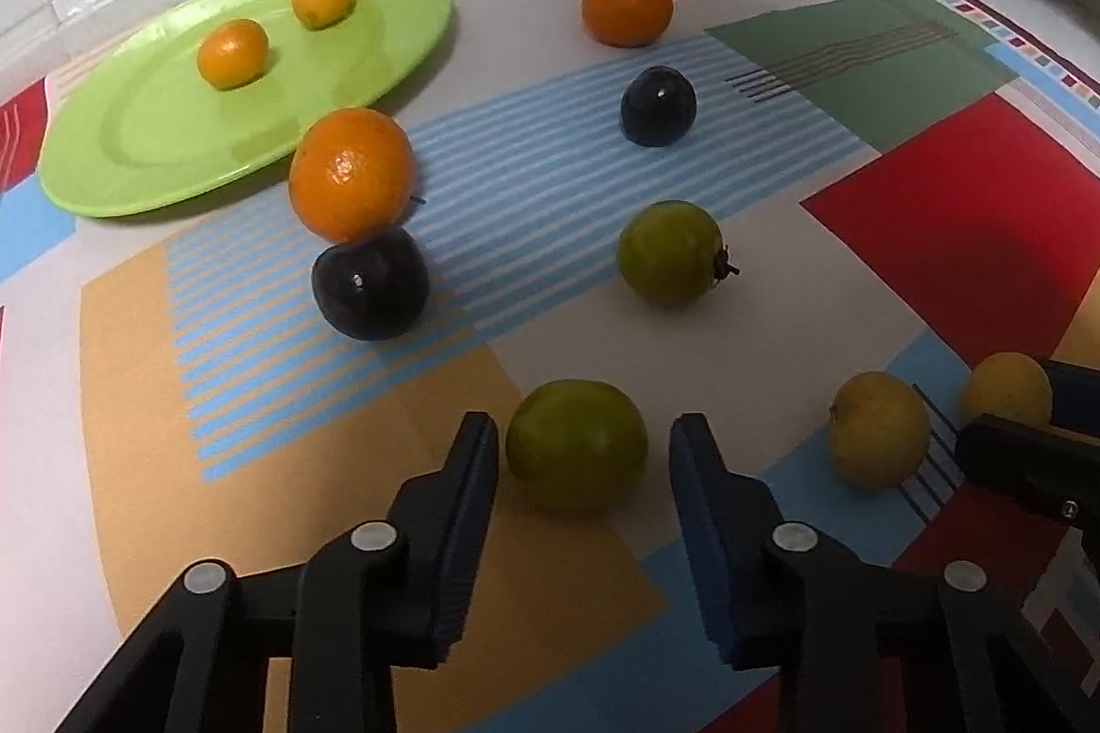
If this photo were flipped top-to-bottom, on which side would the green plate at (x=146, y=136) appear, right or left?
Left

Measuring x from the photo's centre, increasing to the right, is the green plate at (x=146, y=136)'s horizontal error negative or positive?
Negative

